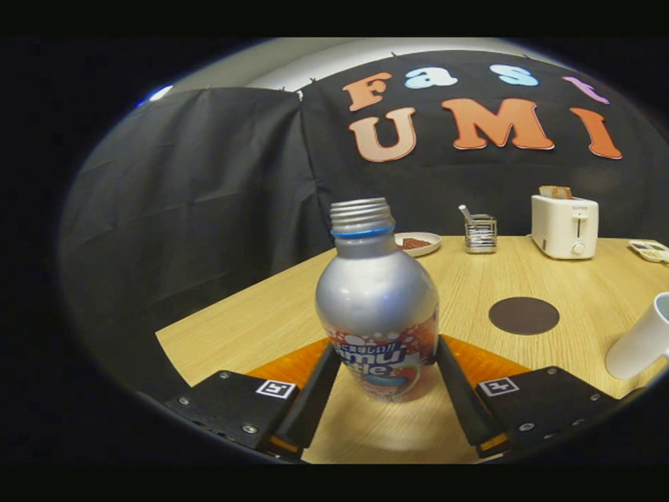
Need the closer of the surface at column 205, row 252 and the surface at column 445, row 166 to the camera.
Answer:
The surface at column 445, row 166 sits closer.
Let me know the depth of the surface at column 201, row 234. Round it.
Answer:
Depth: 91 centimetres.
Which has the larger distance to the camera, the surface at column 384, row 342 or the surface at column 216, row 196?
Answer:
That's the surface at column 216, row 196.
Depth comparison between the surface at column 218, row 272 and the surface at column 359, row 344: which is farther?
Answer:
I'd go with the surface at column 218, row 272.
